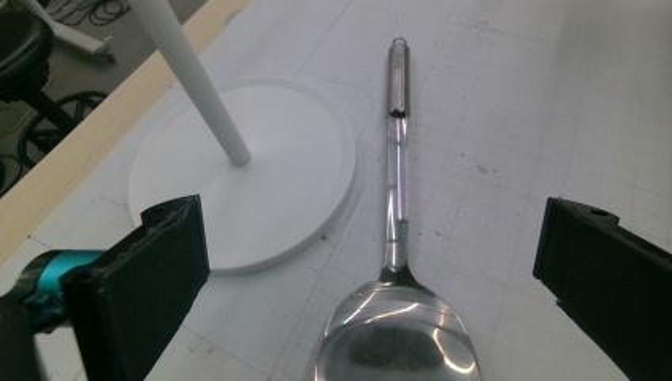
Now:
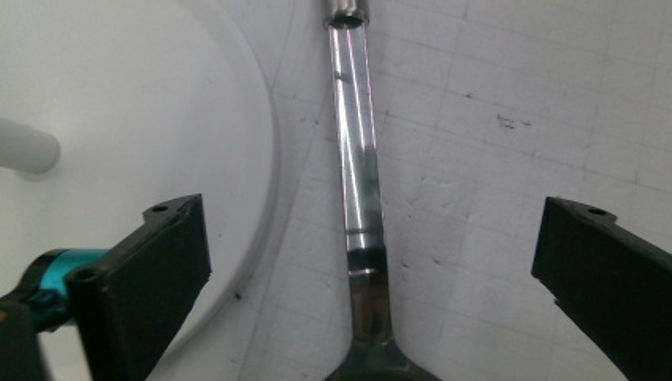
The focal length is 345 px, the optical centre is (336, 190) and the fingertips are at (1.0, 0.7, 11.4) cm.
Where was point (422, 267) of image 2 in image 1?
[429, 235]
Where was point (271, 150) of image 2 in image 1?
[353, 167]
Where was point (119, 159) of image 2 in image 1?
[277, 165]
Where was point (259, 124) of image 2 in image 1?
[349, 156]
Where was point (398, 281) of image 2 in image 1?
[414, 241]
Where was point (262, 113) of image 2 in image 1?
[351, 151]
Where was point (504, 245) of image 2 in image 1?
[478, 230]
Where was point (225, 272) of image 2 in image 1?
[316, 224]
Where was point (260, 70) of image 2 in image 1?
[353, 134]
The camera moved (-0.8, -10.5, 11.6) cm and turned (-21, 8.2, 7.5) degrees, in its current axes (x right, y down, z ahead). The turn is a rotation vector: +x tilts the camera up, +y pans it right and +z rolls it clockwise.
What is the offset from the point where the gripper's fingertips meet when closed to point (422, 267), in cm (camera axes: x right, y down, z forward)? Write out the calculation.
Match in image 1: (429, 235)
Lens distortion: small
Without the rotation = (429, 235) rotated by (21, -8.2, -7.5) degrees = (376, 98)
Shift in y = 98 - 267 = -169 px
Pixels from centre = 98 - 190 = -92 px
Depth = (focal length · move down - pixels from centre · move ahead) / shift = (345 · (-10.5) - (-92) · 11.6) / (-169) = (-3622.5 - (-1067.2)) / (-169) = -2555.3 / (-169) = 15.1 cm
Right of the camera = (x - centre x) · depth / focal length = (422 - 336) · 15.1 / 345 = 3.8 cm
Down from the camera = (y - centre y) · depth / focal length = (267 - 190) · 15.1 / 345 = 3.4 cm
From the fingertips = (right, down, depth) - fingertips = (3.8, 3.4, 15.1) - (1.0, 0.7, 11.4) = (2.8, 2.7, 3.7) cm
Would the fingertips close on that exact spot? no
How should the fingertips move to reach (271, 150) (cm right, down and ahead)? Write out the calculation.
Match in image 1: (353, 167)
Lens distortion: small
Without the rotation = (353, 167) rotated by (21, -8.2, -7.5) degrees = (290, 31)
Shift in y = 31 - 150 = -119 px
Pixels from centre = 31 - 190 = -159 px
Depth = (focal length · move down - pixels from centre · move ahead) / shift = (345 · (-10.5) - (-159) · 11.6) / (-119) = (-3622.5 - (-1844.4)) / (-119) = -1778.1 / (-119) = 14.9 cm
Right of the camera = (x - centre x) · depth / focal length = (271 - 336) · 14.9 / 345 = -2.8 cm
Down from the camera = (y - centre y) · depth / focal length = (150 - 190) · 14.9 / 345 = -1.7 cm
From the fingertips = (right, down, depth) - fingertips = (-2.8, -1.7, 14.9) - (1.0, 0.7, 11.4) = (-3.8, -2.4, 3.5) cm
Would the fingertips close on that exact spot? no
